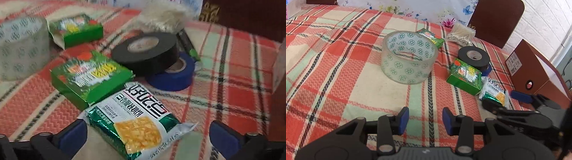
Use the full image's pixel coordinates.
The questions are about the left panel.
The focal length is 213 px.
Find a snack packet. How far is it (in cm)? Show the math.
Pixel: (138, 121)
Edge pixels: (110, 144), (160, 102)
Apparent size = √((160 − 110)² + (144 − 102)²) = 65 px
Real size ≈ 5.0 cm
Depth = focal length × real size / apparent size = 213 × 5.0 / 65 = 16.4 cm
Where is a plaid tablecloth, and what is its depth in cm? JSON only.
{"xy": [6, 107], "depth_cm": 16.5}
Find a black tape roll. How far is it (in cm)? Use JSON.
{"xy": [144, 52], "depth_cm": 21.5}
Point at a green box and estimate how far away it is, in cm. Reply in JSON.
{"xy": [91, 76], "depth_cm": 19.1}
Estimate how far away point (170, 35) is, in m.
0.237
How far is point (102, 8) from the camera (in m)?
0.383
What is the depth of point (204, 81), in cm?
23.7
